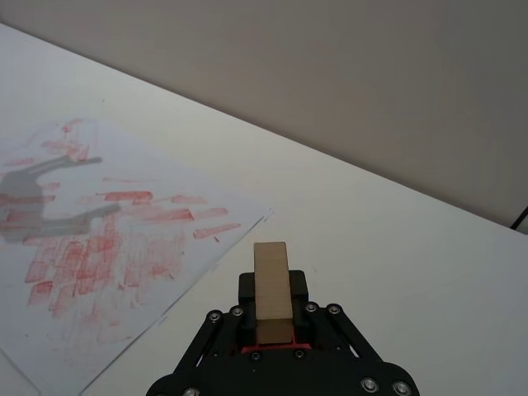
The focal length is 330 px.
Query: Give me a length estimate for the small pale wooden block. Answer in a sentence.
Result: I'd guess 0.048 meters.
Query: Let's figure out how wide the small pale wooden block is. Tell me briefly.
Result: roughly 0.017 meters
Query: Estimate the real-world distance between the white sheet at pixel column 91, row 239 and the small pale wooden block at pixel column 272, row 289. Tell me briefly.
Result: Best guess: 0.173 meters.
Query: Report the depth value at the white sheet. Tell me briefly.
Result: 0.254 meters from the camera.
